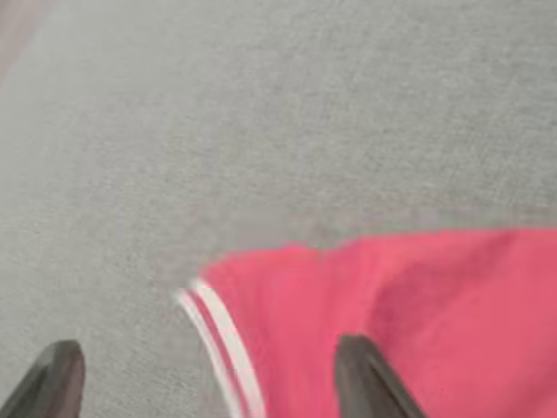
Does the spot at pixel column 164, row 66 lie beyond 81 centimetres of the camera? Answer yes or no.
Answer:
No
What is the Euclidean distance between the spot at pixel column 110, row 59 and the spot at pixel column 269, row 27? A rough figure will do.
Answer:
About 14 centimetres
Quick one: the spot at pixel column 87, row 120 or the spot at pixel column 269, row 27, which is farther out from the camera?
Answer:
The spot at pixel column 87, row 120
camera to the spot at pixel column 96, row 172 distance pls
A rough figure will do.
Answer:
About 36 centimetres
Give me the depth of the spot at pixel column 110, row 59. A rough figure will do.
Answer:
About 42 centimetres
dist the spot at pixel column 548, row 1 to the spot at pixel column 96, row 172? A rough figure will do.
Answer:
About 24 centimetres
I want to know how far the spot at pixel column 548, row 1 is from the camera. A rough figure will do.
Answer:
About 25 centimetres
